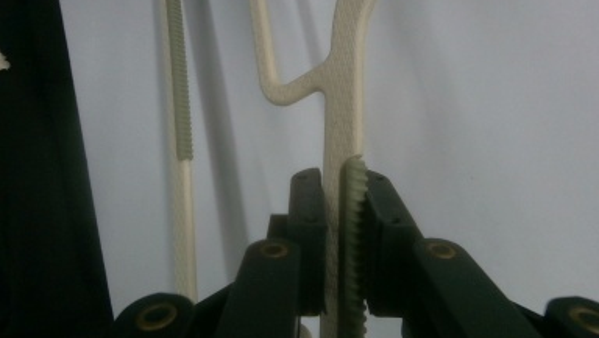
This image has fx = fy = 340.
The range from the camera to the spot at pixel <156, 108> is 170 millimeters.
Along the camera's viewing axis, the spot at pixel <44, 335> is 155 millimeters out.
The picture puts the spot at pixel <8, 3> at a depth of 171 millimeters.
From the lens, the spot at pixel <426, 175> is about 186 millimeters away.
The real-world distance between the spot at pixel <44, 335> and the spot at pixel <373, 19> is approximately 234 millimeters.
The spot at pixel <376, 38> appears at a camera distance of 197 millimeters.
